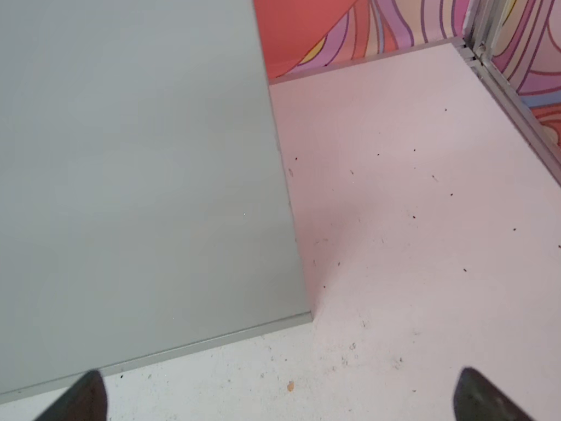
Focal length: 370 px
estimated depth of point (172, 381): 346 mm
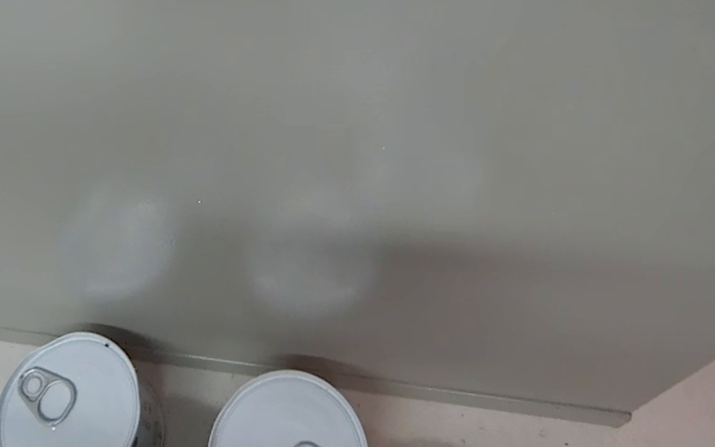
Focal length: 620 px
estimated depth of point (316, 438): 307 mm
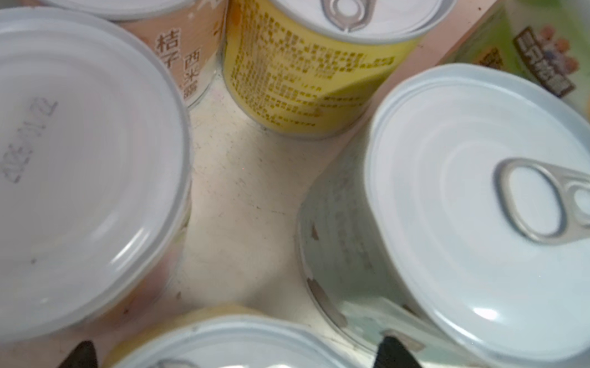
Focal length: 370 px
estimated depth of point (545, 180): 112 mm
